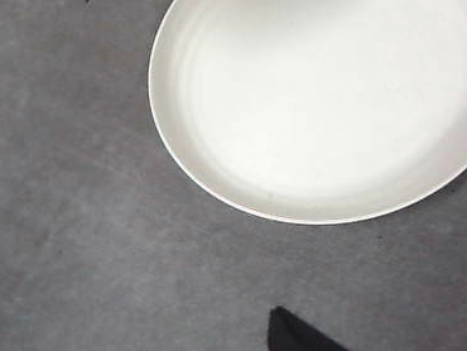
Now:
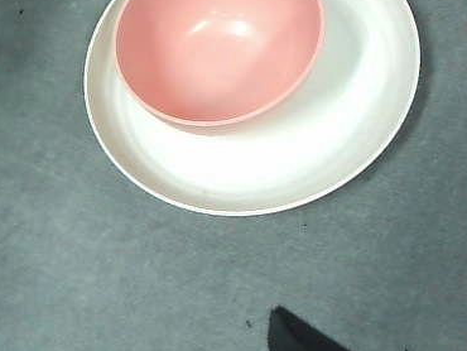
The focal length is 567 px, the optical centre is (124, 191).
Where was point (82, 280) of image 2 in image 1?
[137, 280]
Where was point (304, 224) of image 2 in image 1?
[379, 236]
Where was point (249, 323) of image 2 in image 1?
hidden
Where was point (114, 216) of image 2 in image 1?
[173, 215]
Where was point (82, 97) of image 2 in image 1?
[146, 90]
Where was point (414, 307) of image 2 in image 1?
out of view
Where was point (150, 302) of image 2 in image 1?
[207, 308]
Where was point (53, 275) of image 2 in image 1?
[108, 273]
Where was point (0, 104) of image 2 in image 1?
[62, 94]
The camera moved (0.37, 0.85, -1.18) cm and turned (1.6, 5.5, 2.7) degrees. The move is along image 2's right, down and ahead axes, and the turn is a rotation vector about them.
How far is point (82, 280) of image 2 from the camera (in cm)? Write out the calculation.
Same point in image 1: (137, 280)
Lens distortion: small
With the camera's turn undone = (137, 280) rotated by (-1.6, -5.5, -2.7) degrees = (87, 297)
Parallax in y = 297 - 280 = 17 px
Pixels from centre = 297 - 191 = 106 px
Depth = (focal length · move down - pixels from centre · move ahead) / parallax = (567 · 0.85 - 106 · (-1.18)) / 17 = (481.95 - (-125.08)) / 17 = 607.03 / 17 = 35.7 cm
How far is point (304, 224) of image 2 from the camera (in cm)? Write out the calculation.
Same point in image 1: (379, 236)
Lens distortion: small
With the camera's turn undone = (379, 236) rotated by (-1.6, -5.5, -2.7) degrees = (319, 240)
Parallax in y = 240 - 224 = 16 px
Pixels from centre = 240 - 191 = 49 px
Depth = (focal length · move down - pixels from centre · move ahead) / parallax = (567 · 0.85 - 49 · (-1.18)) / 16 = (481.95 - (-57.82)) / 16 = 539.77 / 16 = 33.7 cm
